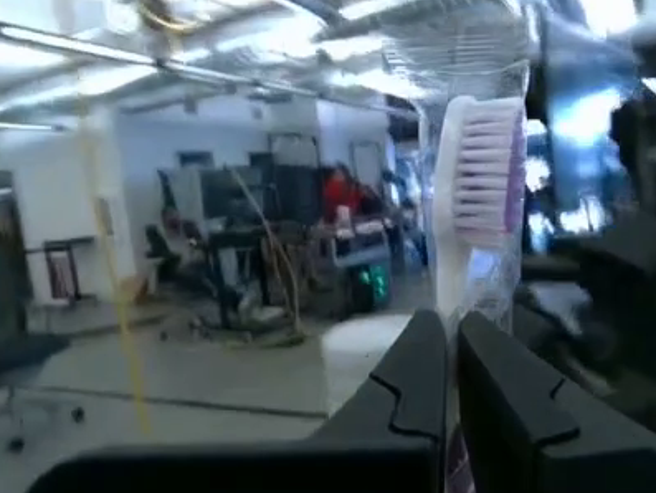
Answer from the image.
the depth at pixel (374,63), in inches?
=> About 199.7 in from the camera.
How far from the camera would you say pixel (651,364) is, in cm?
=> It's 25.1 cm away.
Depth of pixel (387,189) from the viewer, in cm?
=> Somewhere near 517.9 cm.
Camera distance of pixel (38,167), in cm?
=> About 519.2 cm.
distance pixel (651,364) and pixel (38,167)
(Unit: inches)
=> Roughly 224.8 in.
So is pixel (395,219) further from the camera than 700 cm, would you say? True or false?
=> false
